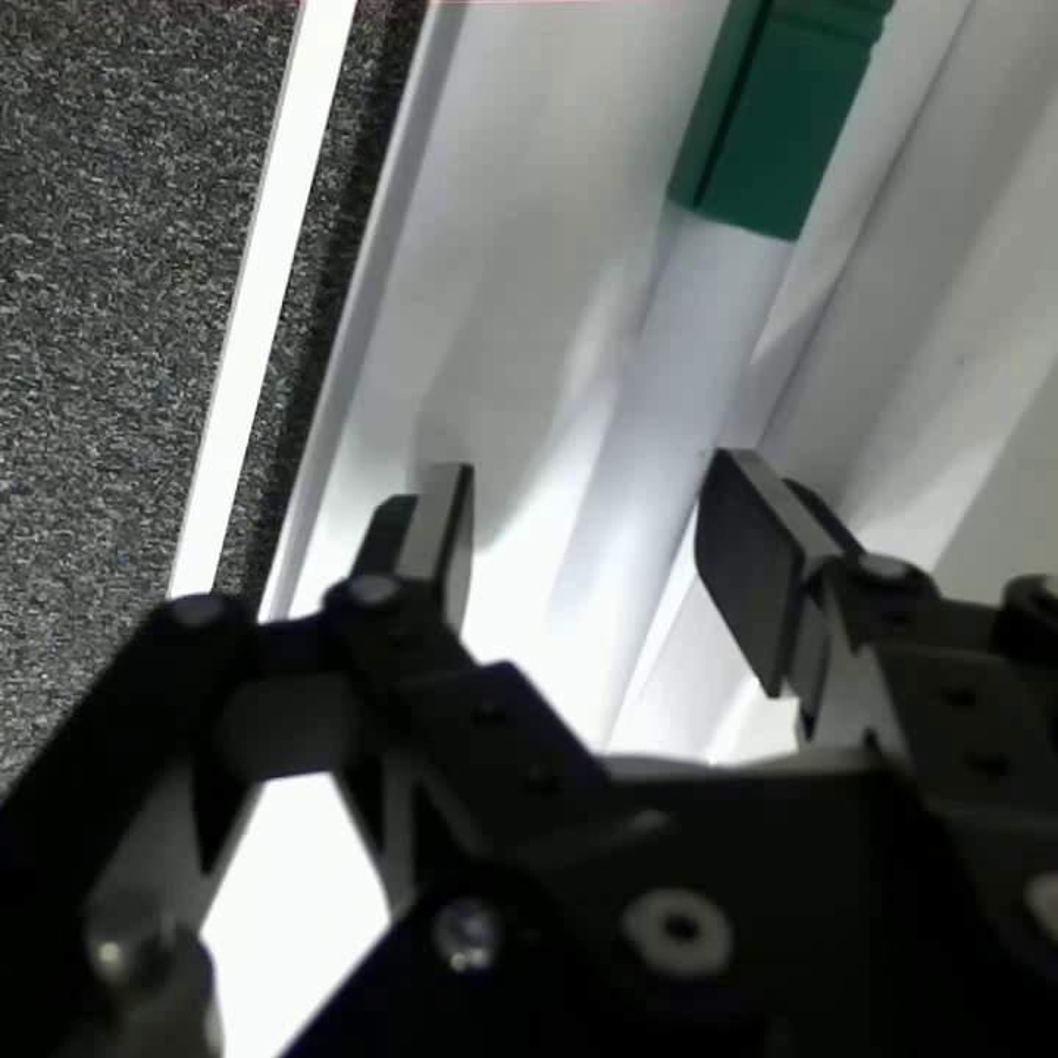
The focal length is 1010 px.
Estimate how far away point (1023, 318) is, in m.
0.138
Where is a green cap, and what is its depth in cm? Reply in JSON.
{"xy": [794, 46], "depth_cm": 12.8}
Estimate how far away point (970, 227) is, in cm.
13.7
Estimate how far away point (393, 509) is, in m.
0.155
